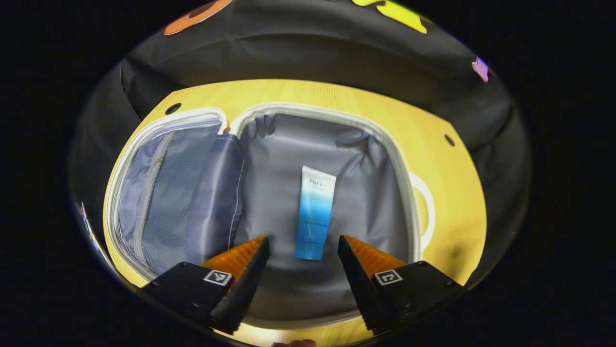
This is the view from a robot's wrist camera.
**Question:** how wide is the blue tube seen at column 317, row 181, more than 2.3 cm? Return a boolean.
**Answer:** True

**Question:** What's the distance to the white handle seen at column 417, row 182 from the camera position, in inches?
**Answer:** 9.0 in.

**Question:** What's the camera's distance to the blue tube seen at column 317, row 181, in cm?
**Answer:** 18.8 cm.

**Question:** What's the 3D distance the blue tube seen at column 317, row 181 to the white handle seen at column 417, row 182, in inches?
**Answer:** 7.7 in.

